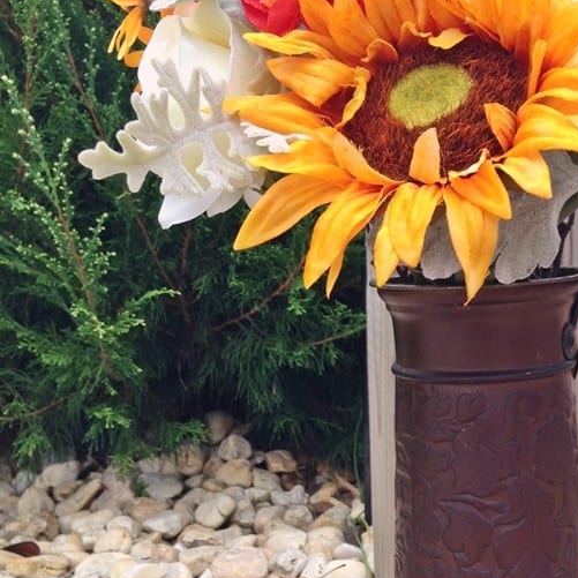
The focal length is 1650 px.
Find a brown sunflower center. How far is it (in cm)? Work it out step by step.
Location: (436, 105)
Edge pixels: (353, 142), (524, 64)
Size in the image = √((524 − 353)² + (142 − 64)²) = 188 px
Actual size ≈ 7.1 cm
Depth = focal length × actual size ÷ size in the image = 1650 × 7.1 ÷ 188 = 62.3 cm
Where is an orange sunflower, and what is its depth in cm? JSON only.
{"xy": [433, 99], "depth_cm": 62.4}
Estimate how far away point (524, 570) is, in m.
0.698
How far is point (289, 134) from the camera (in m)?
0.618
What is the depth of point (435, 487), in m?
0.702
